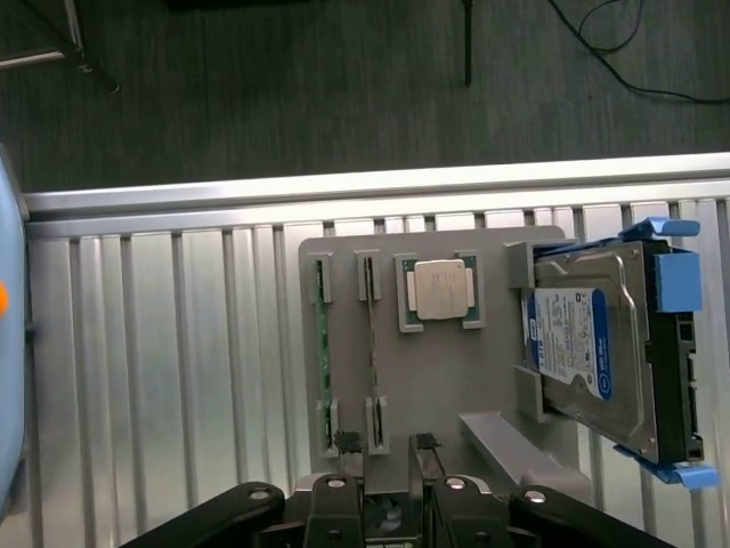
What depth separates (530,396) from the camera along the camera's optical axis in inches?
12.52

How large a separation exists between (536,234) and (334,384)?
0.638 ft

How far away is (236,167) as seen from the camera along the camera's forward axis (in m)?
1.171

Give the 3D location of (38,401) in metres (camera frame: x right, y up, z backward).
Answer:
(-0.251, -0.094, -0.342)

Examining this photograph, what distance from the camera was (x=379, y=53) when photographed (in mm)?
1208

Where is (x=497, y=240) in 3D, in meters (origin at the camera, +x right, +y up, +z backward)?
(0.104, 0.030, -0.349)

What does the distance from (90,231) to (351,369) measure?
0.752 feet

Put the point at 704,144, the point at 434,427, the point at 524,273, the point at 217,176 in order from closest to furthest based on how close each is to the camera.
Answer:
the point at 524,273 → the point at 434,427 → the point at 217,176 → the point at 704,144

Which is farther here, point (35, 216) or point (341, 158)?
point (341, 158)

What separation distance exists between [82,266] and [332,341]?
0.203 meters

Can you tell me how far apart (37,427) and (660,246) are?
16.99 inches

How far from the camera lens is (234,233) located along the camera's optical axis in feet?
1.153

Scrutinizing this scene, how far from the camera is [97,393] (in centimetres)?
34.5

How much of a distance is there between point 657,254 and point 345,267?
206mm

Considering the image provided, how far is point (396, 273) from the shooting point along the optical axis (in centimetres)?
33.5

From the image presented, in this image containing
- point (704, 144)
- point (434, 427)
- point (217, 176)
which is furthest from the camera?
point (704, 144)

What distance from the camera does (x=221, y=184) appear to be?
352 mm

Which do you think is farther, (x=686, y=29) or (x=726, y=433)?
(x=686, y=29)

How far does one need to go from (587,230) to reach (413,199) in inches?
5.60

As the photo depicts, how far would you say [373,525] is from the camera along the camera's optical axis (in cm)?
28.2

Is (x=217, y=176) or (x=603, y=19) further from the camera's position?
(x=603, y=19)

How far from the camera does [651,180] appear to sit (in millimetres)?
367

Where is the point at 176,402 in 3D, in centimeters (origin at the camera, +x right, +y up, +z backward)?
(-14.5, -9.5, -34.6)
